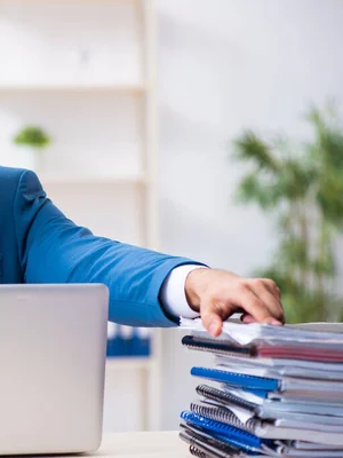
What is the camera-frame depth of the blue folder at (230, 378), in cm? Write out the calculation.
Edge pixels: (190, 372), (280, 387)
True span parallel to the image plane ≈ 11.8 cm
Apparent span = √((280 − 190)² + (387 − 372)²) = 91 px
Focal length ≈ 1570 px
Distance from the camera = focal length × true span ÷ apparent span = 1570 × 11.8 ÷ 91 = 203.6 cm
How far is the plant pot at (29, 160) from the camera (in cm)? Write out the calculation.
Edge pixels: (36, 146), (36, 172)
True span parallel to the image plane ≈ 8.4 cm
Apparent span = 172 − 146 = 26 px
Distance from the camera = focal length × true span ÷ apparent span = 1570 × 8.4 ÷ 26 = 507.2 cm
